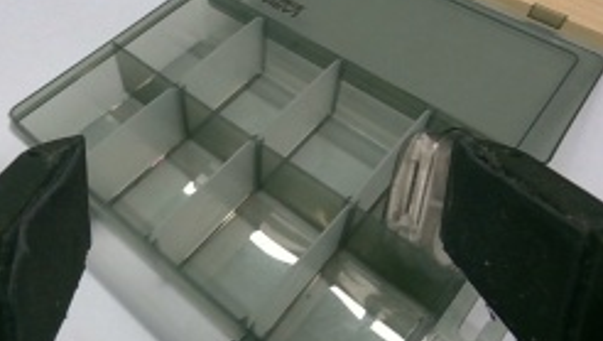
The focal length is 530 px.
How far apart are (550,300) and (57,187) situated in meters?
0.071

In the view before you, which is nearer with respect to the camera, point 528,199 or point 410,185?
point 528,199

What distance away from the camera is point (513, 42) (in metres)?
0.327

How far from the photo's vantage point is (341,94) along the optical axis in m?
0.281

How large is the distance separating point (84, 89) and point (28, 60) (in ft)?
0.262

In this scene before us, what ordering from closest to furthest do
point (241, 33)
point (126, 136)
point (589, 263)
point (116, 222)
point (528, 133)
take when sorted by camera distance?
point (589, 263)
point (116, 222)
point (126, 136)
point (241, 33)
point (528, 133)

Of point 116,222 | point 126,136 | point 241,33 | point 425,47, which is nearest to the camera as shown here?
point 116,222

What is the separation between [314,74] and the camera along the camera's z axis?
293 millimetres

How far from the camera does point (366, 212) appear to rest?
0.216m

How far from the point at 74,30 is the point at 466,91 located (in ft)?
0.777

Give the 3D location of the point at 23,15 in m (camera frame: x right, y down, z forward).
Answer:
(-0.182, -0.101, 0.321)

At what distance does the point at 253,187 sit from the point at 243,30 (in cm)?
8.0

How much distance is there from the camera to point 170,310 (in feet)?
0.741

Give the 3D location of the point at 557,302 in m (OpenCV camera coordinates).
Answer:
(0.034, 0.017, 0.078)

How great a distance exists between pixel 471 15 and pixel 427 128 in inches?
5.06

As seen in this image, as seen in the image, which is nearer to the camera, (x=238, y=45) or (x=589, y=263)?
(x=589, y=263)

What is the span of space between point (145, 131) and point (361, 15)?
0.517 ft

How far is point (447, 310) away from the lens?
0.200m

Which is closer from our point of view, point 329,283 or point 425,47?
point 329,283

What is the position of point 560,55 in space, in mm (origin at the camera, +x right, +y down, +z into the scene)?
(145, -66, 322)

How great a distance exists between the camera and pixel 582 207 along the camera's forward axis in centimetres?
7.8

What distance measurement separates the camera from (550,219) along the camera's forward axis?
0.256 ft

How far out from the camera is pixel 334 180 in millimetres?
269
